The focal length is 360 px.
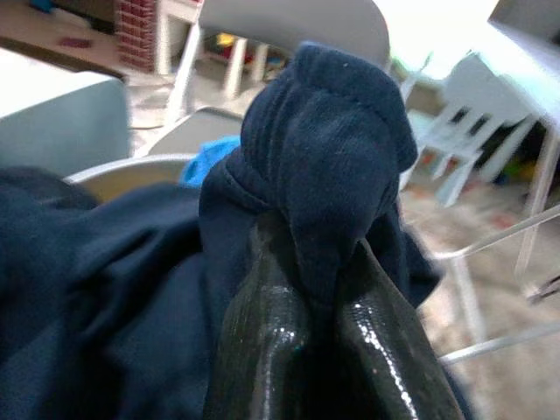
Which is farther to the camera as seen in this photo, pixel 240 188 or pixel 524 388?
pixel 524 388

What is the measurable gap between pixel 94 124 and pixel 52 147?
5.5cm

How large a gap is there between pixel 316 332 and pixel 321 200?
0.078ft

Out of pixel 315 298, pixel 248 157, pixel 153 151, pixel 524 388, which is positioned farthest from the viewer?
pixel 524 388

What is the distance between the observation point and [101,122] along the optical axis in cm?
36.2

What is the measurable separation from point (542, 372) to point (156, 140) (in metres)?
1.191

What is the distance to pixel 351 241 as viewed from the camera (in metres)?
0.065

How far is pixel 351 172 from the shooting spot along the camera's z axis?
6.3 cm

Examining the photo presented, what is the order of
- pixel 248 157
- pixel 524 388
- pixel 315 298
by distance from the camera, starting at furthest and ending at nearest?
pixel 524 388 → pixel 248 157 → pixel 315 298

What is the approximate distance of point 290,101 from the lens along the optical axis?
0.074m

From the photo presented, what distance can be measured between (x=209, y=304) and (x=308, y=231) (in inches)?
2.55

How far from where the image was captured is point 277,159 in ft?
0.249

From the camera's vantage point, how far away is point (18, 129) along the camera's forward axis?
27.5cm

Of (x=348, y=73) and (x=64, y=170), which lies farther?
(x=64, y=170)

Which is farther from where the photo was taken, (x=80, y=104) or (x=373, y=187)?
(x=80, y=104)

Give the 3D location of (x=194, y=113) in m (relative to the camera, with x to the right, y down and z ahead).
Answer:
(-0.205, -0.224, 0.831)

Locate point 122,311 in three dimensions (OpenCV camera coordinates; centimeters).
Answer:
(-5.8, 3.7, 12.8)

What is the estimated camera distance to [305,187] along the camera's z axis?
6.4cm

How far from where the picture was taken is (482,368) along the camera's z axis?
950mm

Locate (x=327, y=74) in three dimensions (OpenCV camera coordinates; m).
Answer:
(0.009, -0.027, 0.070)

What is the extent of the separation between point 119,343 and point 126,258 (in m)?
0.030

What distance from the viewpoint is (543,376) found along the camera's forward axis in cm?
98.8
